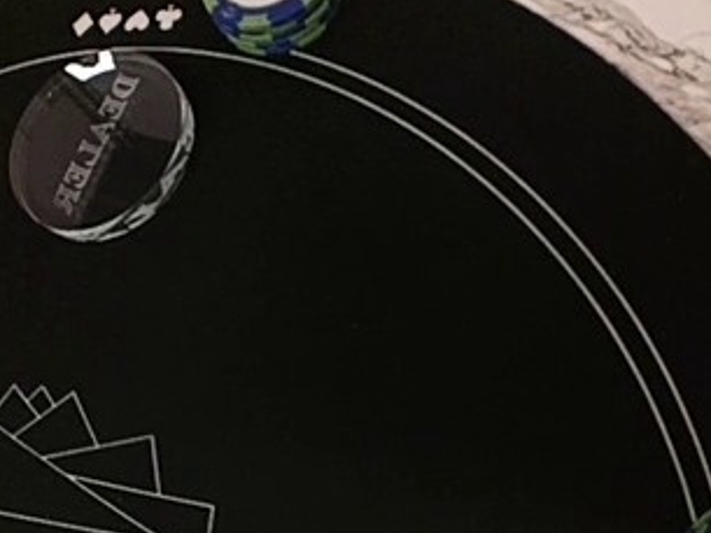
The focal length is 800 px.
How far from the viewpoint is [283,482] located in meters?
0.20

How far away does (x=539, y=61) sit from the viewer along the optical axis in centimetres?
22.5

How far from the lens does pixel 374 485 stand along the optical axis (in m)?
0.20

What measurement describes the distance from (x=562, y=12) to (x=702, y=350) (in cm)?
10.9

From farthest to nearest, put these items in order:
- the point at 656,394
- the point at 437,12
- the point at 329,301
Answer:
the point at 437,12
the point at 329,301
the point at 656,394

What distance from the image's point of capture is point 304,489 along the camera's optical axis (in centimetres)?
20.1

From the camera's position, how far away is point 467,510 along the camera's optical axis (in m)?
0.19

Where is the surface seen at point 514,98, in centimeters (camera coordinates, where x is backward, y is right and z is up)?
(-22.3, 4.4, 4.8)

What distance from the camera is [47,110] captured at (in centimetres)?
24.2

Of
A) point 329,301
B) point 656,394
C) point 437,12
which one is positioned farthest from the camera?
point 437,12

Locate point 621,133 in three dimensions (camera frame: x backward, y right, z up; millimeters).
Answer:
(-214, 73, 38)

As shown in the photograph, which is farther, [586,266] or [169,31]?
[169,31]

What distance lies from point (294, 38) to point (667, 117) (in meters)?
0.11

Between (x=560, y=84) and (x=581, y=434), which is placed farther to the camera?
(x=560, y=84)

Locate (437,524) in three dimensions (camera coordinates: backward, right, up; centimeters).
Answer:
(-19.2, 2.0, -6.4)

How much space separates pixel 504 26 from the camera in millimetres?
230

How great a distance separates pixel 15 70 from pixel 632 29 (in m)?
0.20

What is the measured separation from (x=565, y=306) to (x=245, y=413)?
88 millimetres

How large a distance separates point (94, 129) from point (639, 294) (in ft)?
0.54

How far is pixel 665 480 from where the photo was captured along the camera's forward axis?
18.5 centimetres

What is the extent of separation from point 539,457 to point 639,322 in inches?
1.72

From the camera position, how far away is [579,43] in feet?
0.74

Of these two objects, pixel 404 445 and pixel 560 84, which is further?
pixel 560 84
